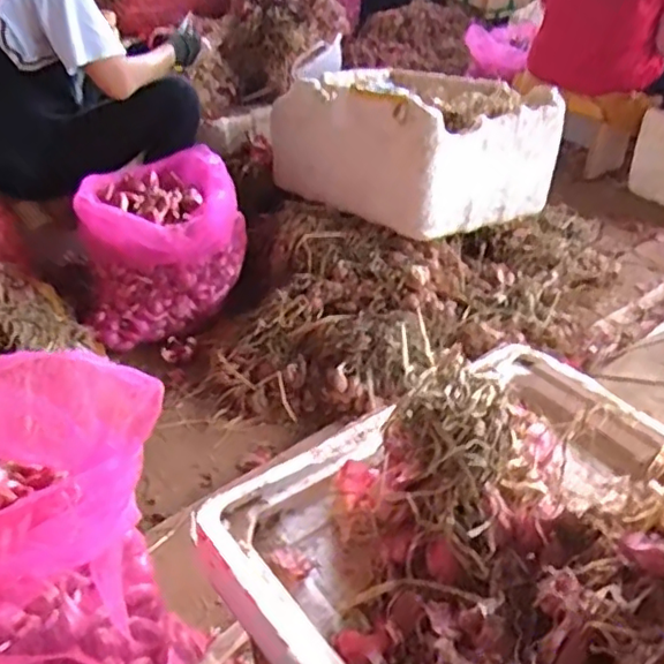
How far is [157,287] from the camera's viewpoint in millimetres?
1332

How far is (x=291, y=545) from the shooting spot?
1.739 ft

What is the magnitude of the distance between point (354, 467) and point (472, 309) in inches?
34.51

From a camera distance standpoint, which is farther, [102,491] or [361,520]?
[361,520]

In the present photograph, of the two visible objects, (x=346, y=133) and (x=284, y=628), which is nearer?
(x=284, y=628)

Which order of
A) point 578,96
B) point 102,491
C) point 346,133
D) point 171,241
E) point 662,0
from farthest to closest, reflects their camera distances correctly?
point 578,96 > point 662,0 > point 346,133 > point 171,241 > point 102,491

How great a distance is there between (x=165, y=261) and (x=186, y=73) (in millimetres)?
600

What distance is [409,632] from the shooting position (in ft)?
1.49

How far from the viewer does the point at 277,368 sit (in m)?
1.25

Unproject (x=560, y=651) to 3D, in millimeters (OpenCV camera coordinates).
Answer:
(145, 202, 421)

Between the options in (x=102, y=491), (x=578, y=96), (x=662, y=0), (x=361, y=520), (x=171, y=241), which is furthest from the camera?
(x=578, y=96)

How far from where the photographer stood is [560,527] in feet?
1.57

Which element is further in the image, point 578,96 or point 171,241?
point 578,96

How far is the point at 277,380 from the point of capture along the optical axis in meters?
1.23

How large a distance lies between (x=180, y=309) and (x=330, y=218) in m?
0.38

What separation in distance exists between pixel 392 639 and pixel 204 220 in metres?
0.98

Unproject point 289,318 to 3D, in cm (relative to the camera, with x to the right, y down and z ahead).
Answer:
(-8.3, -2.6, 131.3)

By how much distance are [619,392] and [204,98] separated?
1.22 metres

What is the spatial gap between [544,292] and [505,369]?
744mm

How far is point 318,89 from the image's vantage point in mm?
1481

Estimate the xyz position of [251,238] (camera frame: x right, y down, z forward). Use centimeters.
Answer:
(-18.4, -21.5, 152.7)

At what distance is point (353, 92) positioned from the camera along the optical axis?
1424 mm

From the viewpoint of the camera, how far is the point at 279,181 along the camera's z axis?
5.553 feet
